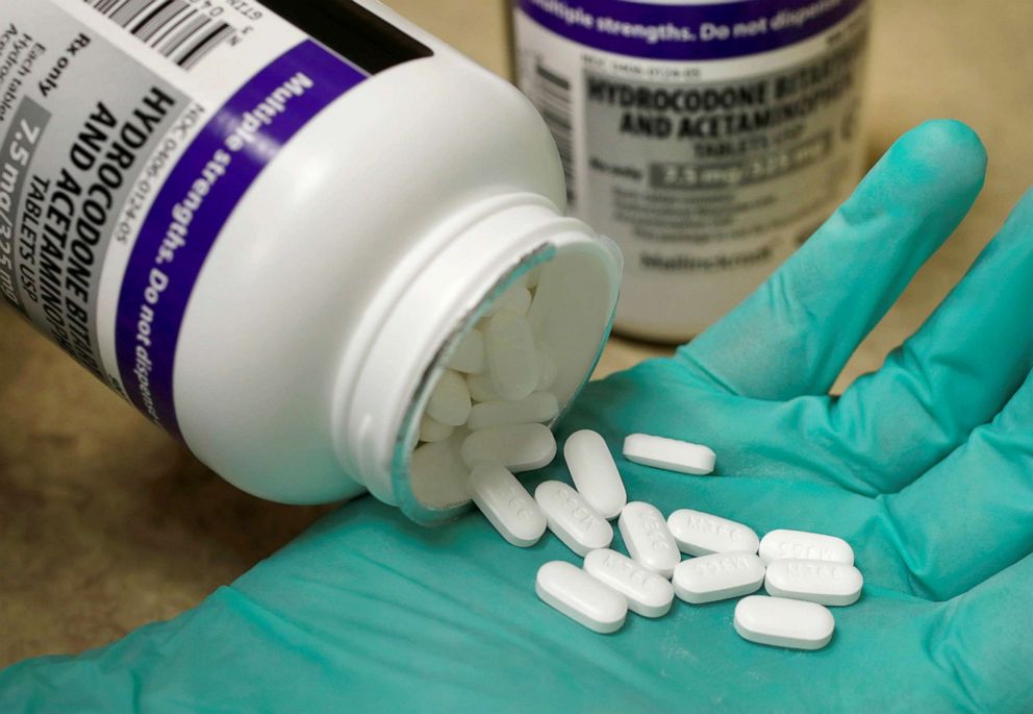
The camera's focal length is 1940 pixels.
- deeper object, the white oblong pill near (784, 622) vs point (36, 499): point (36, 499)
- extra camera distance point (715, 247) compared to the bottle opening near (506, 373): 6 cm
- point (577, 92) depth (from camera): 34 cm
- sensor-to-point (582, 316) distance: 30 cm
- Distance (the white oblong pill near (784, 622), the bottle opening near (506, 373)): 5 cm
- spatial distance point (36, 499) to point (577, 92): 12 cm
